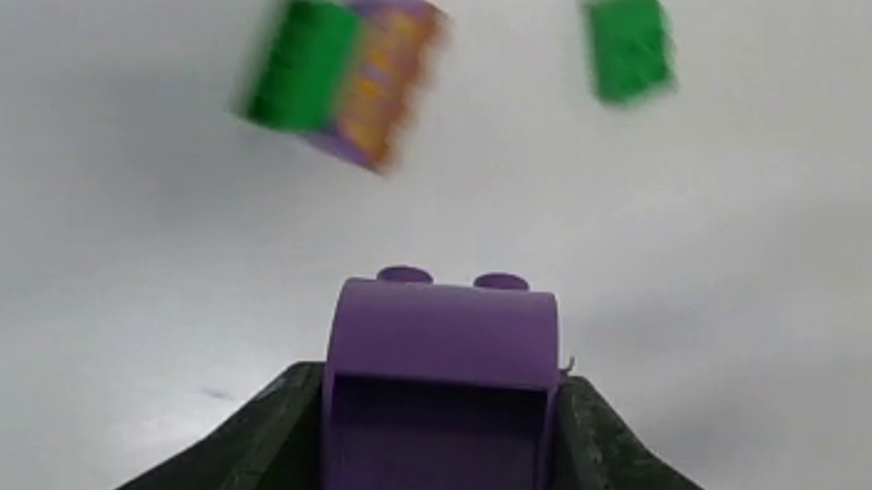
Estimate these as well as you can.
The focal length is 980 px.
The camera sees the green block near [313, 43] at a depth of 32.3 centimeters.
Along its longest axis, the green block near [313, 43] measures 4.6 centimeters.
